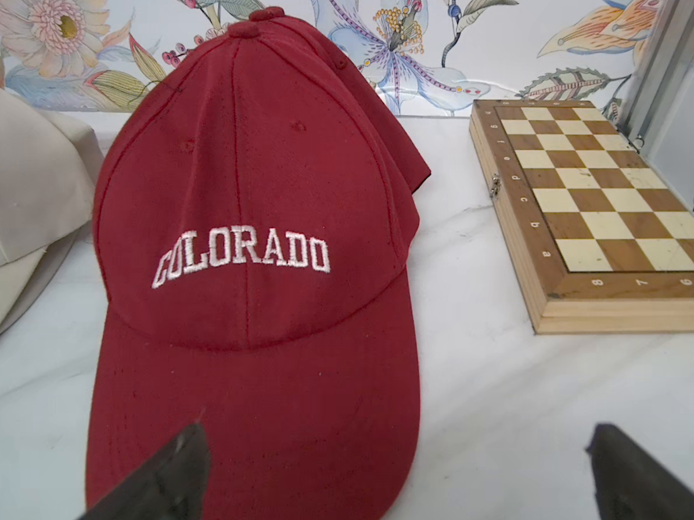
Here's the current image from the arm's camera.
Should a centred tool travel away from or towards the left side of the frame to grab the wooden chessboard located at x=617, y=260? away from
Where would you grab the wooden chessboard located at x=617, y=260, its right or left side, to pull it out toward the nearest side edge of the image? right
